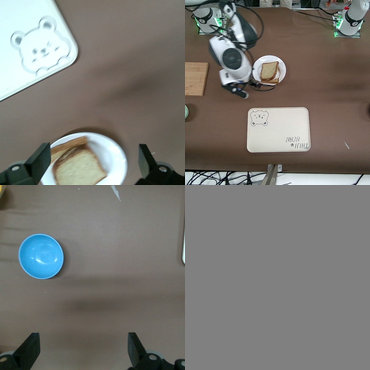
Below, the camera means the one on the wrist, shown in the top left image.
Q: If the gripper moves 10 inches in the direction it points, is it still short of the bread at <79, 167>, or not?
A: No.
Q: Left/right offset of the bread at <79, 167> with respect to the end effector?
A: Roughly 4.9 centimetres left.
